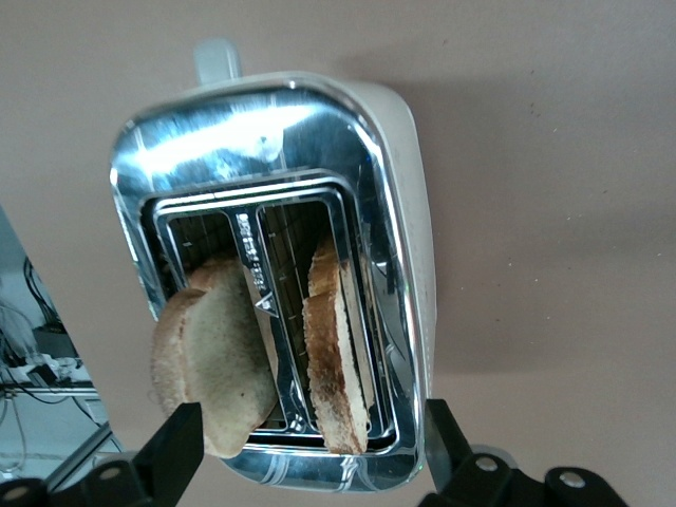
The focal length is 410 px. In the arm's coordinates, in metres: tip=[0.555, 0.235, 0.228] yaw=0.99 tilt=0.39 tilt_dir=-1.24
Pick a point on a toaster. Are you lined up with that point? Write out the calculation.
Toaster: pixel (275, 127)
Spot straight below the gripper: (327, 385)
Offset right in the image ≈ -0.029 m
Offset up in the image ≈ 0.106 m
Image right, in the arm's axes = (cos(yaw), sin(yaw)) = (cos(0.99), sin(0.99)) = (0.549, 0.836)
Image up, in the arm's axes = (-sin(yaw), cos(yaw)) = (-0.836, 0.549)
Move = offset right * image right + offset up * image up = -0.029 * (0.549, 0.836) + 0.106 * (-0.836, 0.549) = (-0.105, 0.034) m
Goal = tip + move = (0.555, 0.235) + (-0.105, 0.034) = (0.450, 0.269) m
Length of the move = sqrt((-0.105)^2 + 0.034^2) = 0.110 m
Lined up (within 0.02 m)? 0.110 >= 0.02, so no
